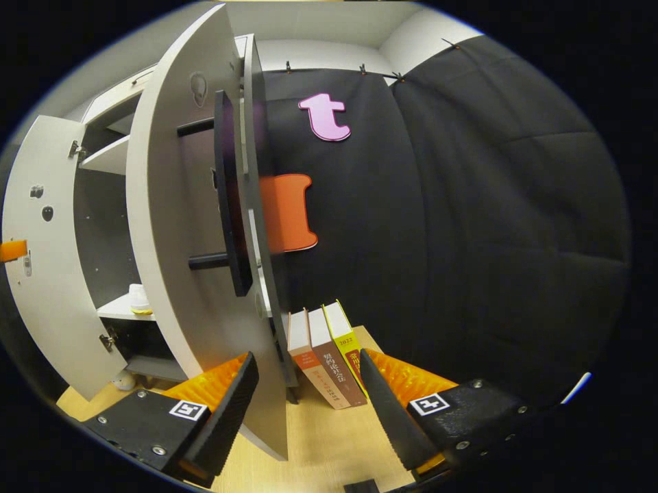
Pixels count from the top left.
Between the point at (386, 295) and the point at (391, 121), how far is it?
1. 1.908 meters
2. 0.415 meters
3. 0.890 meters
3. 0.890 meters
At what distance from the camera does the point at (410, 208) appear?
1. 1.616 meters
2. 0.456 meters
3. 0.858 meters
3. 0.858 meters
Is the point at (357, 394) further back in the scene than the point at (386, 295)?
1. Yes
2. No
2. No
If I'm looking through this camera, how far away is the point at (411, 219)?
1. 0.861 meters
2. 1.657 meters
1. 0.861 meters
what is distance of the point at (329, 322) to the camera
1. 0.420 meters
2. 0.678 meters
3. 0.161 meters
4. 0.260 meters
1. 0.420 meters
If I'm looking through this camera, how far away is the point at (438, 387)?
1. 0.083 meters
2. 0.169 meters
3. 0.242 meters
4. 0.118 meters
1. 0.083 meters
Any idea how far the point at (411, 219) is from the point at (329, 322)?
1. 0.635 meters
2. 0.317 meters
1. 0.635 meters
